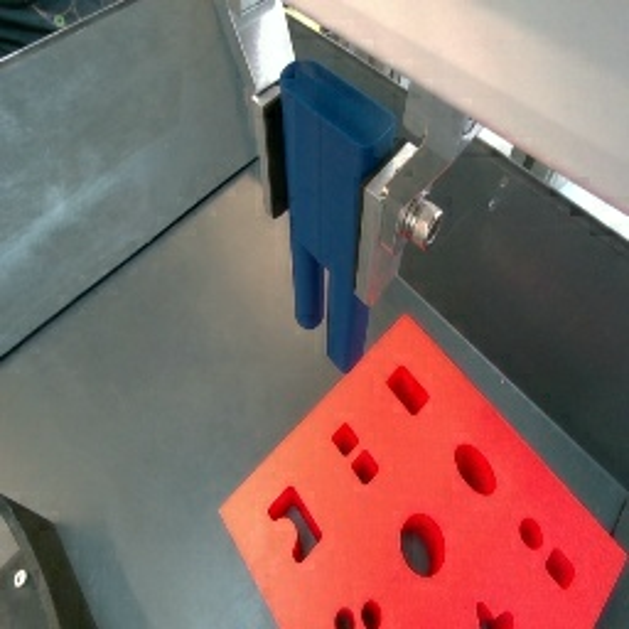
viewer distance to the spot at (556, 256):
0.332 metres
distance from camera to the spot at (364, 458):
0.339 metres
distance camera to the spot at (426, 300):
0.462 metres
